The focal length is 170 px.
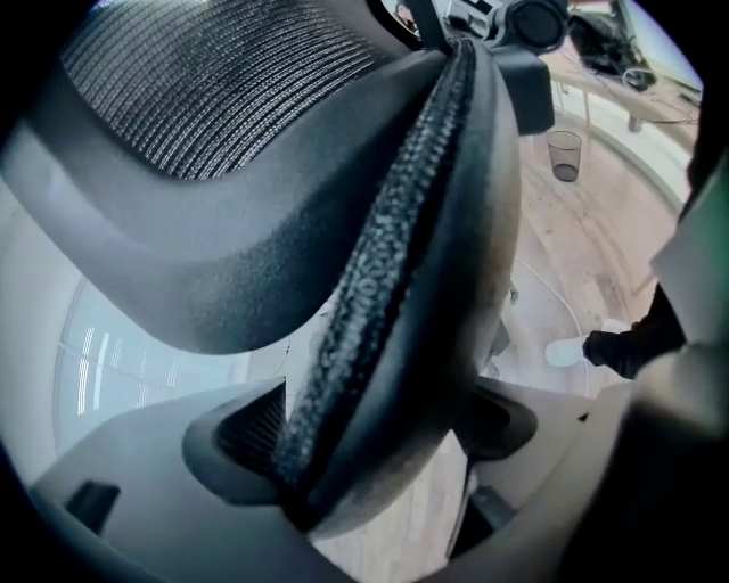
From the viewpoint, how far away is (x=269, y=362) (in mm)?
1088

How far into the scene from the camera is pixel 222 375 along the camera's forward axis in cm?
102.1
